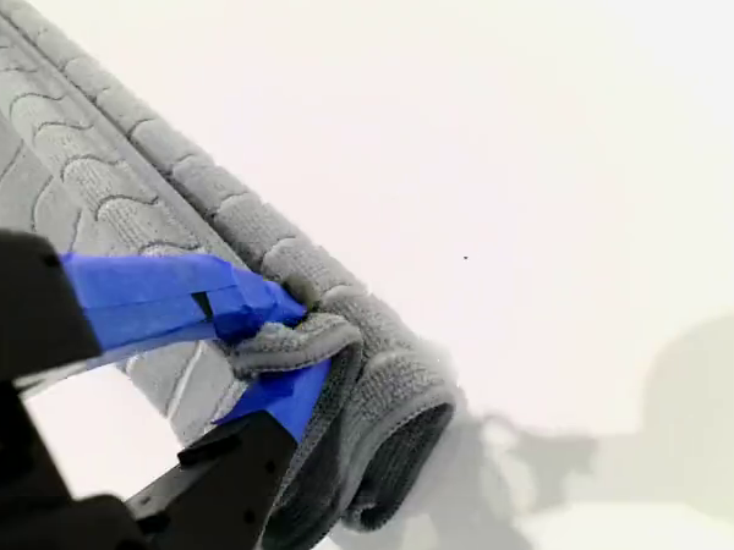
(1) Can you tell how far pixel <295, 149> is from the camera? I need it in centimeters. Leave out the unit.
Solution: 17.6
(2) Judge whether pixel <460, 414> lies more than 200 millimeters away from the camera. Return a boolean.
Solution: false
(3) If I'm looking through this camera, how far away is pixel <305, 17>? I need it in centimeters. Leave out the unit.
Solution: 17.1
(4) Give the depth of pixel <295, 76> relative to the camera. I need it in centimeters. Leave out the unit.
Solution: 17.4
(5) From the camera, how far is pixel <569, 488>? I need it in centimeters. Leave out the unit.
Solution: 14.8
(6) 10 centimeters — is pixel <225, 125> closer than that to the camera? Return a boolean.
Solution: false
